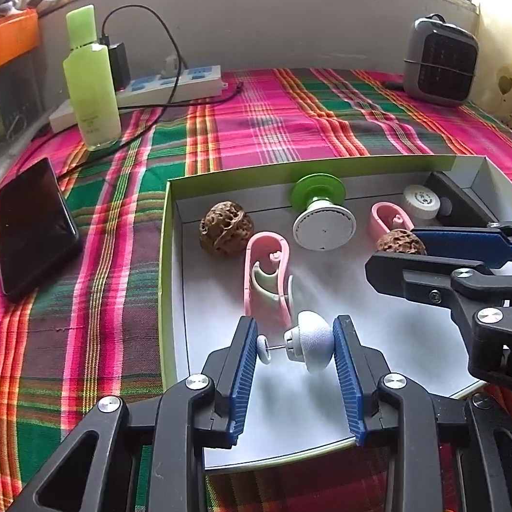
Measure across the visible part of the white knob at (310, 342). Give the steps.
Physical size ≈ 1.9 cm
Edge pixels: (299, 361), (324, 319)
Size in pixels = √((324 - 299)² + (361 - 319)²) = 49 px
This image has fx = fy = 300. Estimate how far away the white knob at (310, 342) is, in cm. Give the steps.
Depth = focal length · physical size / size in pixels = 300 · 1.9 / 49 = 11.6 cm
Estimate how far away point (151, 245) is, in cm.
16.9
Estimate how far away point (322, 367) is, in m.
0.112
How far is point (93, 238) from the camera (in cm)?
17.1
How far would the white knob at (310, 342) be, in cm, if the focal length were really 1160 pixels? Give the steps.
Depth = focal length · physical size / size in pixels = 1160 · 1.9 / 49 = 45.0 cm
